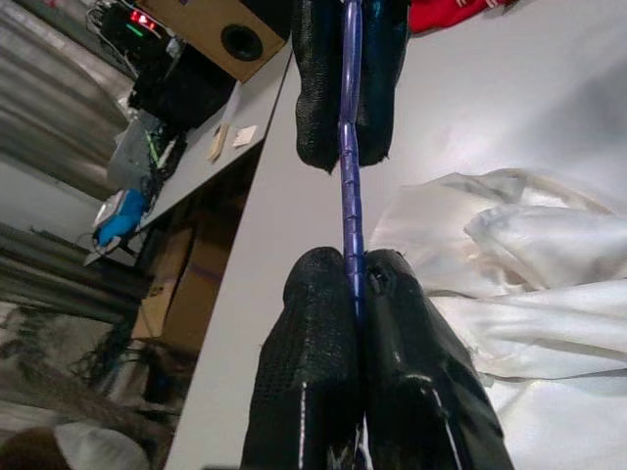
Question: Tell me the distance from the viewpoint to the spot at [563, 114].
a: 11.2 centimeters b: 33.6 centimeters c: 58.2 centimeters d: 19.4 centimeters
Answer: b

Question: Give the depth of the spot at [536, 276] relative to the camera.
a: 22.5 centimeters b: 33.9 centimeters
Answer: a

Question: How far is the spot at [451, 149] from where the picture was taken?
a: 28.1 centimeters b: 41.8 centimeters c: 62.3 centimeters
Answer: b

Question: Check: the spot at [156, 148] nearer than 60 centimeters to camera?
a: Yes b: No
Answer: b

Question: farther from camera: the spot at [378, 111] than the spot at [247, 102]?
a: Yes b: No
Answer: b

